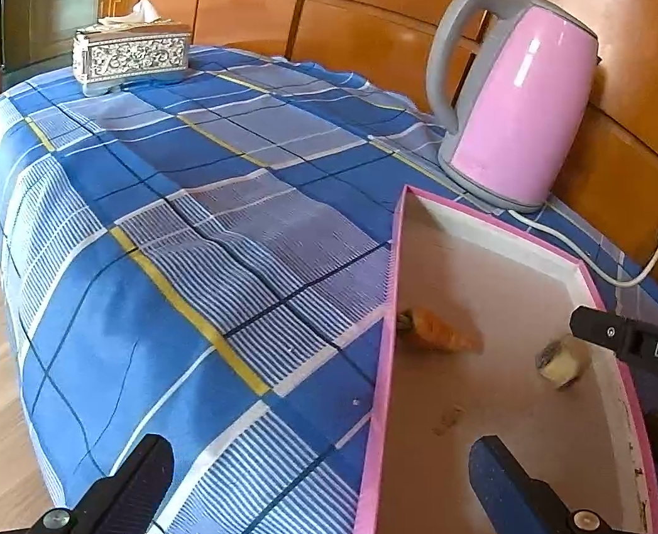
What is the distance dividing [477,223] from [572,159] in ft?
1.028

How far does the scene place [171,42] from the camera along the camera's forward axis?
46.2 cm

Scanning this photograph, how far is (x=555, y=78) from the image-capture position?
1.006ft

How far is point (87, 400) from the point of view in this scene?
7.25 inches

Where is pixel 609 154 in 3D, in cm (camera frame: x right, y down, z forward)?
(39.7, -18.0, 43.2)

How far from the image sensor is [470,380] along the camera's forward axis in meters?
0.204

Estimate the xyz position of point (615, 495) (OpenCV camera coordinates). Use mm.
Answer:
(183, 132, 159)

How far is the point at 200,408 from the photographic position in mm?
164

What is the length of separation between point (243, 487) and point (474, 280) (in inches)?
8.46

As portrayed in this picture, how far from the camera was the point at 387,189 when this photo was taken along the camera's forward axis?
14.08 inches

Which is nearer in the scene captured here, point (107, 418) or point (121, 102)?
point (107, 418)

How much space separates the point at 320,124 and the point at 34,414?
418 mm

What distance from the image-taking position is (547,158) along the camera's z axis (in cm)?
36.3

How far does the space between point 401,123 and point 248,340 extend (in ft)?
1.425

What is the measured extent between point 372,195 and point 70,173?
269mm

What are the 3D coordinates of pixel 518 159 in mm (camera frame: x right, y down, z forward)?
(197, -120, 363)

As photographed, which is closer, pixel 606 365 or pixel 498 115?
pixel 606 365

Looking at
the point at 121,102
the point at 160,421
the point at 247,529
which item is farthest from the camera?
the point at 121,102

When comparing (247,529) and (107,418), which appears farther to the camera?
(107,418)

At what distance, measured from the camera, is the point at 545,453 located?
6.92 inches

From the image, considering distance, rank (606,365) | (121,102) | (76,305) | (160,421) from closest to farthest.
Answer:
1. (160,421)
2. (76,305)
3. (606,365)
4. (121,102)

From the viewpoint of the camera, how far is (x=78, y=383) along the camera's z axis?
0.189 m

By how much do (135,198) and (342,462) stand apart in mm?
233
